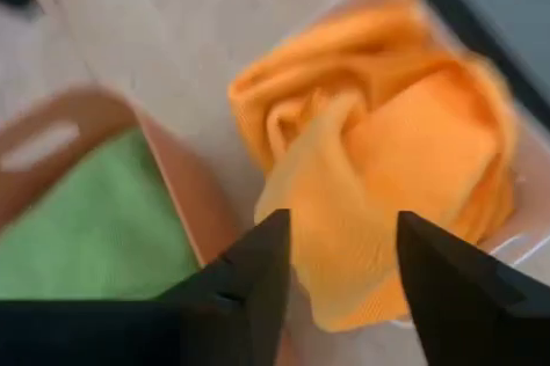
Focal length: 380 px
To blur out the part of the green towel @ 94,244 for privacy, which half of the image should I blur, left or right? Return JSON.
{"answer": "left"}
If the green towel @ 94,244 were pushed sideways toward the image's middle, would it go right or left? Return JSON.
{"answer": "right"}
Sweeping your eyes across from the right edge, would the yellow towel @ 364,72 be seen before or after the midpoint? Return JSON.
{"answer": "before"}
